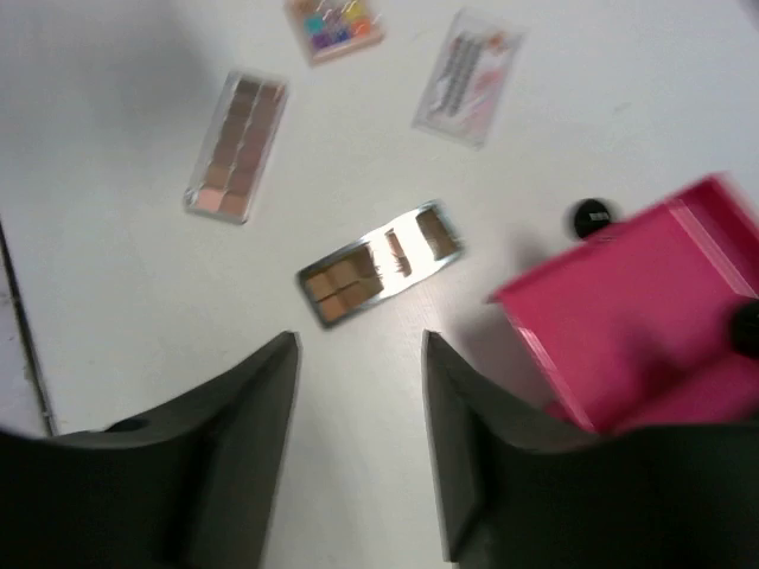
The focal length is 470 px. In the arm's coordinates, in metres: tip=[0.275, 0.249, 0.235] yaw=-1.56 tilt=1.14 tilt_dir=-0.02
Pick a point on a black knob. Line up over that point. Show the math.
Black knob: pixel (587, 217)
Spot straight below the gripper: (356, 381)
Offset right in the picture ≈ 0.144 m
Offset up in the picture ≈ 0.097 m
Picture right, in the arm's axes = (cos(yaw), sin(yaw)) = (cos(-1.56), sin(-1.56)) = (0.011, -1.000)
Picture up, in the arm's axes = (-sin(yaw), cos(yaw)) = (1.000, 0.011)
Move = offset right · picture right + offset up · picture up = 0.144 · (0.011, -1.000) + 0.097 · (1.000, 0.011) = (0.099, -0.143) m
Goal = tip + move = (0.275, 0.249) + (0.099, -0.143) = (0.374, 0.106) m
Length of the move = √(0.099² + (-0.143)²) = 0.174 m
Lined up before the move (within 0.02 m)? 0.174 ≥ 0.02, so no
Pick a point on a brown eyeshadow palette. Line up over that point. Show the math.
Brown eyeshadow palette: pixel (377, 263)
Spot straight below the gripper: (356, 381)
Offset right in the picture ≈ 0.015 m
Offset up in the picture ≈ 0.094 m
Picture right, in the arm's axes = (cos(yaw), sin(yaw)) = (cos(-1.56), sin(-1.56)) = (0.011, -1.000)
Picture up, in the arm's axes = (-sin(yaw), cos(yaw)) = (1.000, 0.011)
Move = offset right · picture right + offset up · picture up = 0.015 · (0.011, -1.000) + 0.094 · (1.000, 0.011) = (0.094, -0.014) m
Goal = tip + move = (0.275, 0.249) + (0.094, -0.014) = (0.369, 0.235) m
Length of the move = √(0.094² + (-0.014)²) = 0.095 m
Lined up before the move (within 0.02 m)? 0.095 ≥ 0.02, so no
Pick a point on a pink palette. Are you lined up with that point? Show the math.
Pink palette: pixel (237, 145)
Spot straight below the gripper: (356, 381)
Offset right in the picture ≈ -0.104 m
Offset up in the picture ≈ 0.194 m
Picture right, in the arm's axes = (cos(yaw), sin(yaw)) = (cos(-1.56), sin(-1.56)) = (0.011, -1.000)
Picture up, in the arm's axes = (-sin(yaw), cos(yaw)) = (1.000, 0.011)
Move = offset right · picture right + offset up · picture up = -0.104 · (0.011, -1.000) + 0.194 · (1.000, 0.011) = (0.193, 0.106) m
Goal = tip + move = (0.275, 0.249) + (0.193, 0.106) = (0.468, 0.355) m
Length of the move = √(0.193² + 0.106²) = 0.220 m
Lined up (within 0.02 m)? 0.220 ≥ 0.02, so no
